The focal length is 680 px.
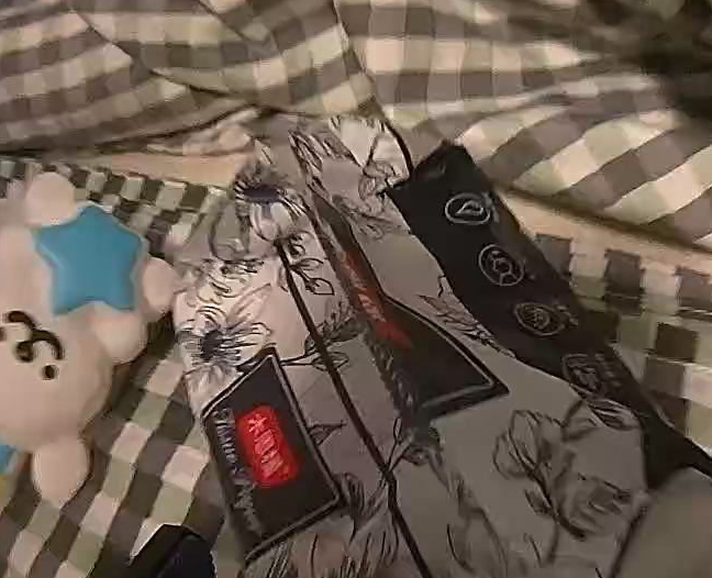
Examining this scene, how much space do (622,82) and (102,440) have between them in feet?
0.58

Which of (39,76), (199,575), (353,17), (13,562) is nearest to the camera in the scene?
(199,575)

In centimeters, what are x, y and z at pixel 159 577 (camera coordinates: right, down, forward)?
(-3.1, 4.2, 9.3)

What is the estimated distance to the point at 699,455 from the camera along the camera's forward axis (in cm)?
10.0

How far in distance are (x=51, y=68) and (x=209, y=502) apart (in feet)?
0.54

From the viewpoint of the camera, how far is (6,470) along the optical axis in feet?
0.51

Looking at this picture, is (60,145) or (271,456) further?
(60,145)

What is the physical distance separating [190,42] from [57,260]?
3.51 inches

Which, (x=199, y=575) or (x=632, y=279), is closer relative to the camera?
(x=199, y=575)

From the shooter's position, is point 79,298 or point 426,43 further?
point 426,43

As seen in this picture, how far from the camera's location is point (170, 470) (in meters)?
0.16

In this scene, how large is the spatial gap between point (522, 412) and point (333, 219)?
0.196ft

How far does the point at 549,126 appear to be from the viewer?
16.2 centimetres

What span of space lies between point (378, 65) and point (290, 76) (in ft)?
0.14

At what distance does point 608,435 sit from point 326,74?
149 millimetres

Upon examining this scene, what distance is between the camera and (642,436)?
10.4 centimetres

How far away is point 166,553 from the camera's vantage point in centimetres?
9.8

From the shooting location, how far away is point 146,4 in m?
0.20

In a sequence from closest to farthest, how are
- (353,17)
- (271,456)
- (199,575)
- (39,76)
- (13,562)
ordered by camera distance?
(199,575) < (271,456) < (13,562) < (353,17) < (39,76)

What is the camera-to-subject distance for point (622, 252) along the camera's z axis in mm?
161

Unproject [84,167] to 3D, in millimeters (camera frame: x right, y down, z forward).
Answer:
(-103, -46, 238)

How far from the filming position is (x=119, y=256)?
154mm

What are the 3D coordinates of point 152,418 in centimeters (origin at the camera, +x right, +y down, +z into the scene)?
(-5.3, 3.2, 16.7)
